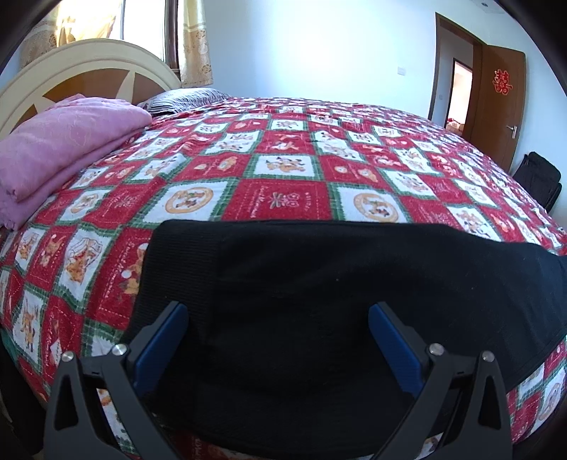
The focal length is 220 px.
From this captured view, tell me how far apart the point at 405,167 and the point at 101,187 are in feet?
1.710

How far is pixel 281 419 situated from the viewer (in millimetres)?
75

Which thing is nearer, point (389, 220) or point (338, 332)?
point (338, 332)

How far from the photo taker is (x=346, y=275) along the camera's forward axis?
4.72 inches

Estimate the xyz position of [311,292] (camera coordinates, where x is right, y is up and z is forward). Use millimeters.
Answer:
(19, -28, 116)

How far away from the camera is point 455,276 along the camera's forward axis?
0.395ft

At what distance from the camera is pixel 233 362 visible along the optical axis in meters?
0.093

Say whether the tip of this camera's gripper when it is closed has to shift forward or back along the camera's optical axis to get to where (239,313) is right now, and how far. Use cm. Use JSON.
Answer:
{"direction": "back", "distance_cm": 2.2}

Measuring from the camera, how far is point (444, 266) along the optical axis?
4.92 inches

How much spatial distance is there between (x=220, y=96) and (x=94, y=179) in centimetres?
116.0

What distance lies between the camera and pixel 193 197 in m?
0.215

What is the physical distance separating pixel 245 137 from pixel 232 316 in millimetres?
378

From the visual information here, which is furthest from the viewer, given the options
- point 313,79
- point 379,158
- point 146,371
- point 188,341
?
point 313,79

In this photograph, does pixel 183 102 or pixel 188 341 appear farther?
pixel 183 102

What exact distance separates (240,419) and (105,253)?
6.99 inches

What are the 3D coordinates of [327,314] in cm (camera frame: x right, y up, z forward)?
(2.7, -3.9, 10.9)

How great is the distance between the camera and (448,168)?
345mm

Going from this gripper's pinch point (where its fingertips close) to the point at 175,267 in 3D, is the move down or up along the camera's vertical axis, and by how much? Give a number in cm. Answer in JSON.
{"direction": "up", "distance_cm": 1.9}

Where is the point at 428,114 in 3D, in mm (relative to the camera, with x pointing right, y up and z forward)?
(1759, 1479, 1723)

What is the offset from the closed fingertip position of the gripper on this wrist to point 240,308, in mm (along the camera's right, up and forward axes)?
(-19, -1, -20)

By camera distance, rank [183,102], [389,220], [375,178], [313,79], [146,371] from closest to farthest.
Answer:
[146,371], [389,220], [375,178], [183,102], [313,79]

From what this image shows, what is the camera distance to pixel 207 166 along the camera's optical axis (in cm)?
27.8

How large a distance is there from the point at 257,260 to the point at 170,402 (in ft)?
0.308

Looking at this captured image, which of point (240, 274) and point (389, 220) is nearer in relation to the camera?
point (240, 274)

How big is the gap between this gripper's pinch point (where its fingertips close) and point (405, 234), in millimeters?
103

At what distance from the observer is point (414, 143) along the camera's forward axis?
44.7 centimetres

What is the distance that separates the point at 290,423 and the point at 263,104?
1052 mm
